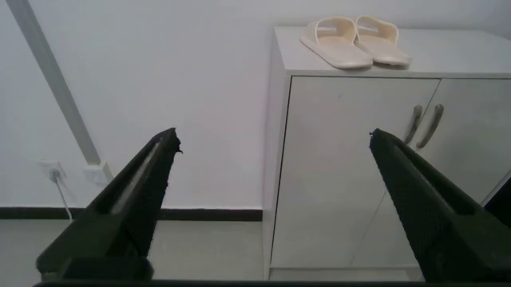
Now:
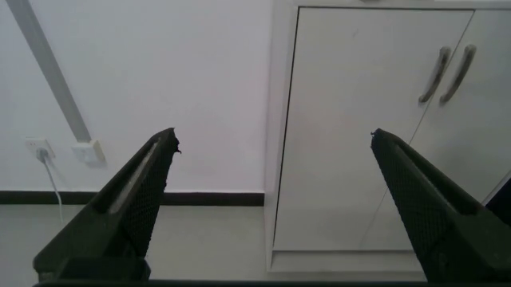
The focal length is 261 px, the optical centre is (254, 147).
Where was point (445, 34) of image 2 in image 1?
[418, 96]
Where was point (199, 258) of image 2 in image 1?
[201, 271]
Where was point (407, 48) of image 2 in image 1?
[386, 106]
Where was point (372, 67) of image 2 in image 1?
[355, 121]
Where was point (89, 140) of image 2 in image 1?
[98, 163]
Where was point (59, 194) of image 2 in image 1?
[69, 210]
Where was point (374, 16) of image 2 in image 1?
[356, 83]
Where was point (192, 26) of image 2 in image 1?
[196, 65]
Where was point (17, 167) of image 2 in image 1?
[30, 185]
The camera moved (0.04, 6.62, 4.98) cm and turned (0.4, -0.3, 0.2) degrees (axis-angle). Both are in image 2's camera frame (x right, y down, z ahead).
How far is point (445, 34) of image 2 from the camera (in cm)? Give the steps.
Match in image 1: (418, 96)
Lens distortion: small
Without the rotation = (418, 96) rotated by (-0.4, 0.3, -0.2) degrees = (420, 97)
Shift in y = 97 − 34 = 63 px
Pixels from centre = 97 − 147 = -50 px
Depth = (focal length × move down − pixels from centre × move ahead) ÷ shift = (261 × 6.62 − (-50) × 4.98) ÷ 63 = (1727.82 − (-249)) ÷ 63 = 1976.82 ÷ 63 = 31.4 cm
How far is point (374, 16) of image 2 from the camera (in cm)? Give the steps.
Match in image 1: (356, 83)
Lens distortion: small
Without the rotation = (356, 83) rotated by (-0.4, 0.3, -0.2) degrees = (357, 84)
Shift in y = 84 − 16 = 68 px
Pixels from centre = 84 − 147 = -63 px
Depth = (focal length × move down − pixels from centre × move ahead) ÷ shift = (261 × 6.62 − (-63) × 4.98) ÷ 68 = (1727.82 − (-313.74)) ÷ 68 = 2041.56 ÷ 68 = 30.0 cm
